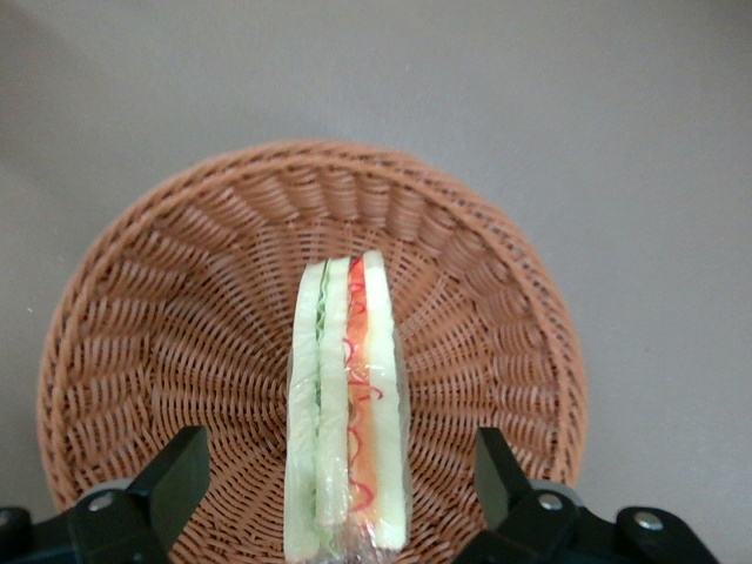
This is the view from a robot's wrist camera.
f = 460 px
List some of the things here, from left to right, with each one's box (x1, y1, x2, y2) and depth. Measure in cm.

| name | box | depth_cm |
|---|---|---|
| brown wicker basket | [38, 142, 586, 563] | 28.1 |
| wrapped sandwich | [284, 251, 411, 564] | 17.3 |

